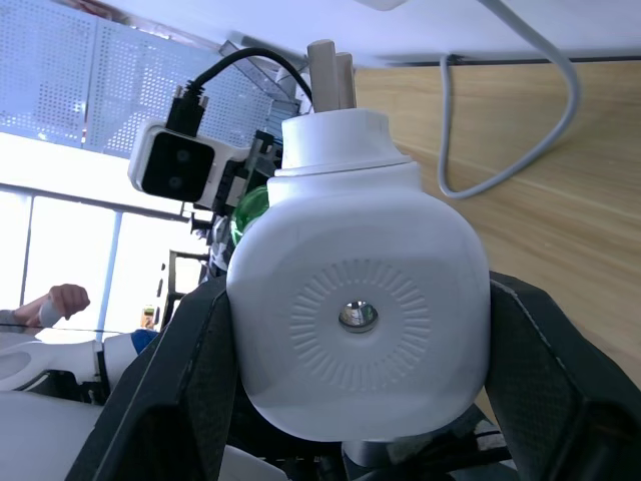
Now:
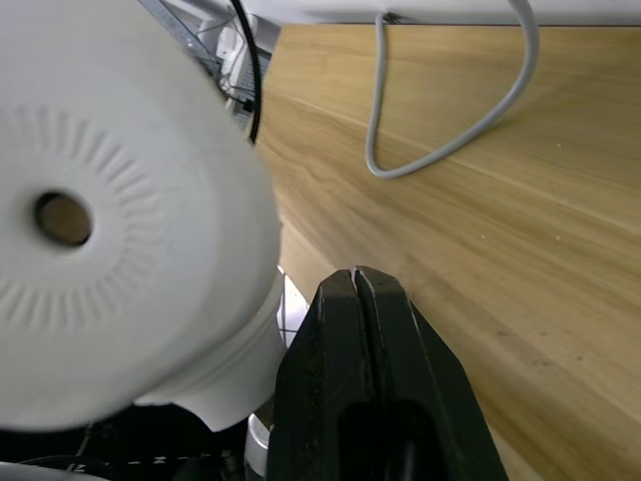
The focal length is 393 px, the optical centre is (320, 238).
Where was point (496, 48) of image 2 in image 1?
[548, 82]
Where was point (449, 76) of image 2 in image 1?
[508, 108]
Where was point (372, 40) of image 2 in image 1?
[437, 79]
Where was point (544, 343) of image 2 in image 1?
[608, 333]
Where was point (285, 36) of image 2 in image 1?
[360, 79]
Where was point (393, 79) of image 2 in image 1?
[458, 113]
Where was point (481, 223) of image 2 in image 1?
[544, 233]
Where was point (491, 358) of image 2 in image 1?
hidden
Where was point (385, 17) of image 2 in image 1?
[448, 58]
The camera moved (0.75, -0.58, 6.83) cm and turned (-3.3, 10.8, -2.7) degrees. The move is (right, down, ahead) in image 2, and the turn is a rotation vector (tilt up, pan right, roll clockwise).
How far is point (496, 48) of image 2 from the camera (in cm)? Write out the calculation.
Same point in image 1: (548, 82)
Lens distortion: small
Corrected for the turn = (548, 82) rotated by (3.3, -10.8, 2.7) degrees = (469, 79)
Parallax in y = 79 − 48 = 31 px
Pixels from centre = 79 − 238 = -159 px
Depth = (focal length × move down − pixels from centre × move ahead) ÷ parallax = (393 × (-0.58) − (-159) × 6.83) ÷ 31 = (-227.94 − (-1085.97)) ÷ 31 = 858.03 ÷ 31 = 27.7 cm
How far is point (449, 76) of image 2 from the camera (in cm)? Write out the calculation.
Same point in image 1: (508, 108)
Lens distortion: small
Corrected for the turn = (508, 108) rotated by (3.3, -10.8, 2.7) degrees = (432, 99)
Parallax in y = 99 − 76 = 23 px
Pixels from centre = 99 − 238 = -139 px
Depth = (focal length × move down − pixels from centre × move ahead) ÷ parallax = (393 × (-0.58) − (-139) × 6.83) ÷ 23 = (-227.94 − (-949.37)) ÷ 23 = 721.43 ÷ 23 = 31.4 cm
